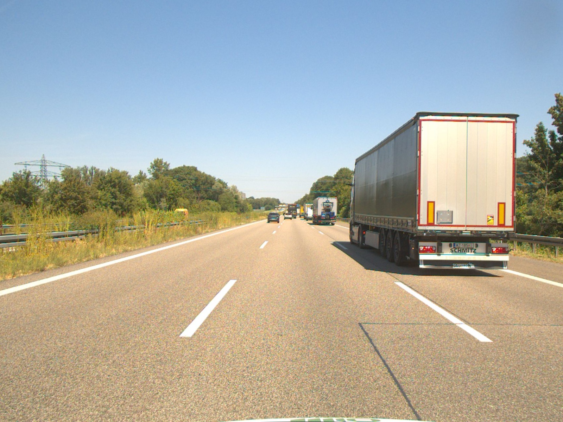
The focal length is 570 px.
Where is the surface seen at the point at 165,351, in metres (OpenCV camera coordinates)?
(-1.30, 1.50, 6.43)

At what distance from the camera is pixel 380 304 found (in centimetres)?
984

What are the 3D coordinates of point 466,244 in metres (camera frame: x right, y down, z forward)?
(5.39, 0.93, 16.35)

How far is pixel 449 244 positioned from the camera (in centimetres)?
1659

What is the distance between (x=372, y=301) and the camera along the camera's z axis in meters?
10.2

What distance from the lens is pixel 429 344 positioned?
6924 millimetres

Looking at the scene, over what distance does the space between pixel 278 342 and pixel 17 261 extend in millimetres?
10647

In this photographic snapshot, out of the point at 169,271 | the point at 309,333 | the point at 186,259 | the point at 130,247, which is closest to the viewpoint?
the point at 309,333

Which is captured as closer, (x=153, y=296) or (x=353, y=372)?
(x=353, y=372)

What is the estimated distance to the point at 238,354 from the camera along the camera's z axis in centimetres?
628

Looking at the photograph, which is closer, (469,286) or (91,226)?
(469,286)

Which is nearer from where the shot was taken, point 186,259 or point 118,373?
point 118,373

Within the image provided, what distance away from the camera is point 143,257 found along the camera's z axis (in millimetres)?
19494

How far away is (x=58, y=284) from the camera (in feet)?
40.0

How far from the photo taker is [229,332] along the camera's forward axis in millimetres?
7485

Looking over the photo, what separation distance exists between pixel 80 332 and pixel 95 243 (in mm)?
14364

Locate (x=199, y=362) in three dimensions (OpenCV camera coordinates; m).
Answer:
(-0.87, 1.53, 6.09)

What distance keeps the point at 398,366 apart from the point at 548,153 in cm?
2963

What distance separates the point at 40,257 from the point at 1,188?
6373 cm

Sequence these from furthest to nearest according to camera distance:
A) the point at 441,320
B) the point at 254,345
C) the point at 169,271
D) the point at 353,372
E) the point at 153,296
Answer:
the point at 169,271 > the point at 153,296 > the point at 441,320 > the point at 254,345 > the point at 353,372

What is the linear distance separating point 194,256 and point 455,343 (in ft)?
46.8

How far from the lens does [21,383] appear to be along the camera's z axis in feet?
17.4

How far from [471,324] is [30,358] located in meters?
5.74
